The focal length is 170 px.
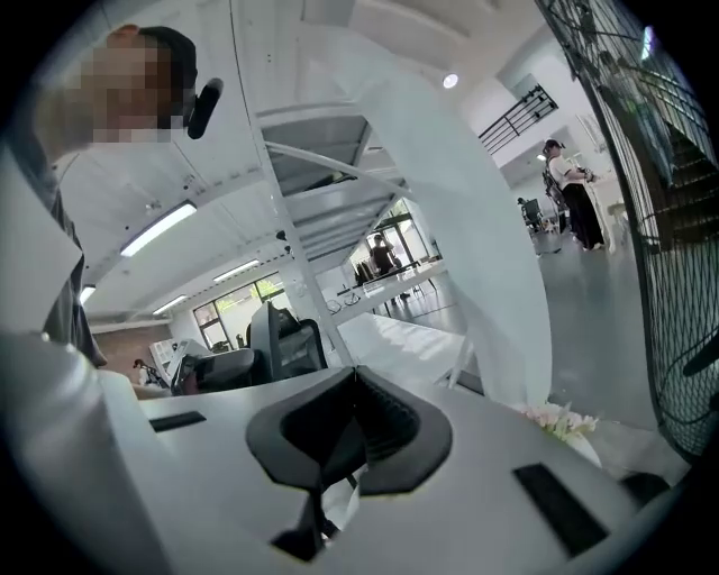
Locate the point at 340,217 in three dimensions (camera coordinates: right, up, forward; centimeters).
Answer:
(-10.0, 35.8, 86.0)

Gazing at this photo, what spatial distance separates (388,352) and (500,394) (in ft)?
2.145

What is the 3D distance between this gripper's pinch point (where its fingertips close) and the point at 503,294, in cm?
51.4

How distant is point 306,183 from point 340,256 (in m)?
0.930

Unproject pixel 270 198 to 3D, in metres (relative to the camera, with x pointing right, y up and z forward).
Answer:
(-1.491, 1.442, 2.452)

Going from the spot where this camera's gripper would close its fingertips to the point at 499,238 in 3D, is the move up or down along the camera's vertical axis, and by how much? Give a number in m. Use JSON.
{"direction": "up", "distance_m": 0.175}

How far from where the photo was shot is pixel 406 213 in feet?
16.086

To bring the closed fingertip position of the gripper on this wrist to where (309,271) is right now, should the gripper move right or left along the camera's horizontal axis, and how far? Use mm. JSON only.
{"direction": "left", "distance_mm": 136}

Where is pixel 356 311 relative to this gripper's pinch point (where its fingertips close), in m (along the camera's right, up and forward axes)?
(-0.003, -0.032, 0.426)

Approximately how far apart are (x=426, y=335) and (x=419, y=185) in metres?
0.860

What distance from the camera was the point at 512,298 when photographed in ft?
1.242

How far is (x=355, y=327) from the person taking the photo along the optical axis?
1.895 meters

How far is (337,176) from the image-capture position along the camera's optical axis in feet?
2.624

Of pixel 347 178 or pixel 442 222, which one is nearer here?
pixel 442 222

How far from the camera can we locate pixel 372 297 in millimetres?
549

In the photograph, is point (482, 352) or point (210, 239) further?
point (210, 239)

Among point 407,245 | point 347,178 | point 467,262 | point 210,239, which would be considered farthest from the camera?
point 407,245

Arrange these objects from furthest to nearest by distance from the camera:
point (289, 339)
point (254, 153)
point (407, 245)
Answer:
1. point (407, 245)
2. point (254, 153)
3. point (289, 339)

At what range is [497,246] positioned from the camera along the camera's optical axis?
377 mm

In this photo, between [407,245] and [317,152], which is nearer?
[317,152]

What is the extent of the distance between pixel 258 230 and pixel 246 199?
1.134m

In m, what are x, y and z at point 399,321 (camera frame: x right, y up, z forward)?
(0.355, -0.333, 1.480)

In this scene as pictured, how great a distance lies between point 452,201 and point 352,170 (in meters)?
0.368

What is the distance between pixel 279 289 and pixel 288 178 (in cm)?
433.8

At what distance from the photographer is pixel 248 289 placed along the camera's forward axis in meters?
4.439

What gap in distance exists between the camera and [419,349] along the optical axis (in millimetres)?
890

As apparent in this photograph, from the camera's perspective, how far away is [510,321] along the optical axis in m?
0.400
